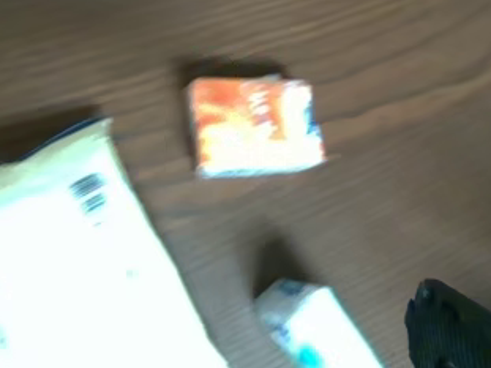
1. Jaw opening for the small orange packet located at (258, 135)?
roughly 6.6 cm
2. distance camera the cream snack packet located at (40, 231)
The cream snack packet located at (40, 231) sits about 22.3 cm away.
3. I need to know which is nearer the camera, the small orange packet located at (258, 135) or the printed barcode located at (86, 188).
The printed barcode.
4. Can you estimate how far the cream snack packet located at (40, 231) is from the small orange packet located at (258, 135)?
I'd say 12.2 cm.
